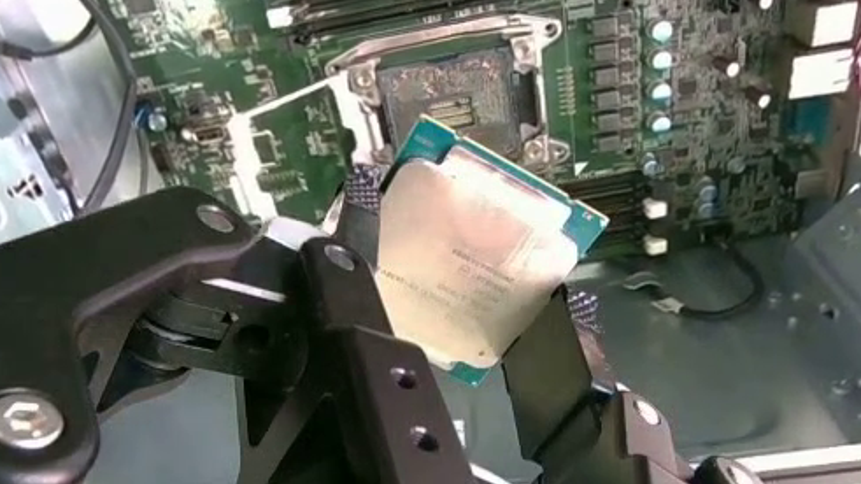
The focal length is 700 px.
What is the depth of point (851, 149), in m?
0.286
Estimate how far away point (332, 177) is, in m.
0.336
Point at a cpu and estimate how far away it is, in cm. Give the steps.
Pixel: (479, 258)
Opposite edges: (381, 208), (544, 303)
Span in pixels = sqrt((544 - 381)^2 + (303 - 208)^2) = 189 px
Real span: about 4.1 cm
Distance = focal length * real span / span in pixels = 700 * 4.1 / 189 = 15.2 cm
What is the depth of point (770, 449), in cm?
23.6
